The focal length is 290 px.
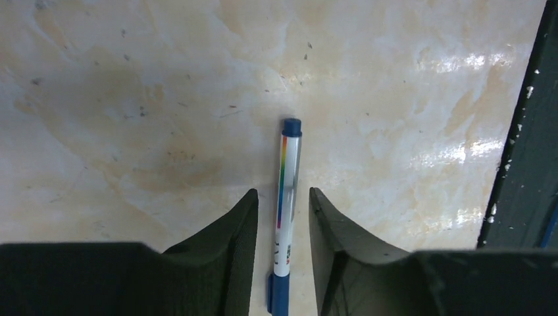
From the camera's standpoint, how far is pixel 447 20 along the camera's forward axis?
0.489ft

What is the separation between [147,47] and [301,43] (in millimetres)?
69

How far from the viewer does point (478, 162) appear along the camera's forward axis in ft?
0.639

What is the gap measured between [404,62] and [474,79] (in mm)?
51

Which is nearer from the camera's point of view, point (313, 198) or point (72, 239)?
point (313, 198)

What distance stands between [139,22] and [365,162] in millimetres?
136

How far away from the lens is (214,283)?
0.183 feet

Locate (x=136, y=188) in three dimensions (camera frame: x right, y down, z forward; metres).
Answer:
(-0.075, 0.016, 0.145)

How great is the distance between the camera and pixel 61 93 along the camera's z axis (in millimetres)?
120

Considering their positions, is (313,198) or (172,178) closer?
(313,198)

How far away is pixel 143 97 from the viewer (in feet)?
0.423

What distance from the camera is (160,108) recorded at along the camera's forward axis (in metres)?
0.132

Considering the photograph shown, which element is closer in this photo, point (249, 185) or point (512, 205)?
point (249, 185)

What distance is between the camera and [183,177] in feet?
0.487

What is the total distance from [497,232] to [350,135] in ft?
0.551

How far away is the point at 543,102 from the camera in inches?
7.25

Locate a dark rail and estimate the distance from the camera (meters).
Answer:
(526, 131), 0.191 meters

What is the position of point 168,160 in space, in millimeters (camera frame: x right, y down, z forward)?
(-58, 1, 143)
